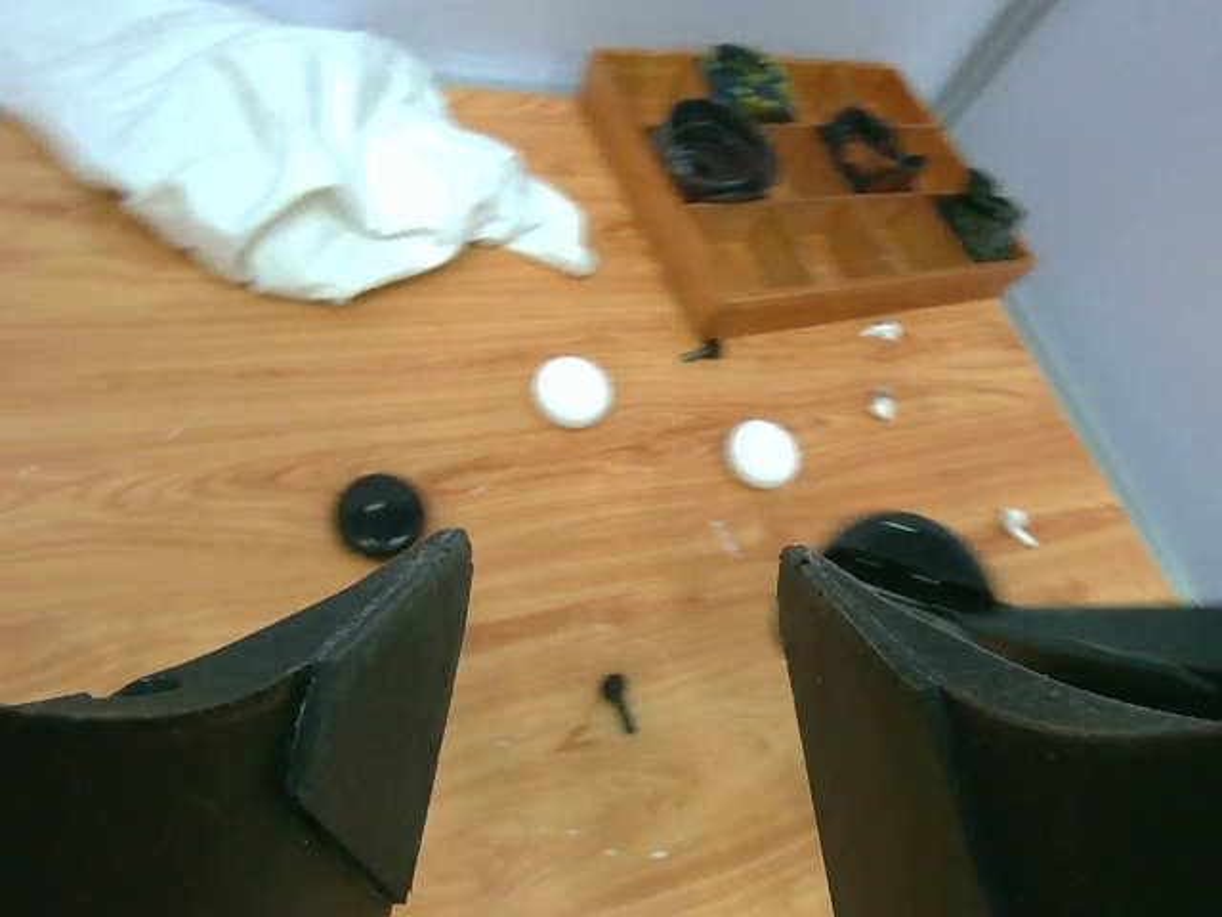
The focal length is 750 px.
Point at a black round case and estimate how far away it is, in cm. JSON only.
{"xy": [380, 512], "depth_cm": 39.1}
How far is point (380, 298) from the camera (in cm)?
47.7
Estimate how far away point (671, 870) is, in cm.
37.3
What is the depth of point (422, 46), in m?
0.593
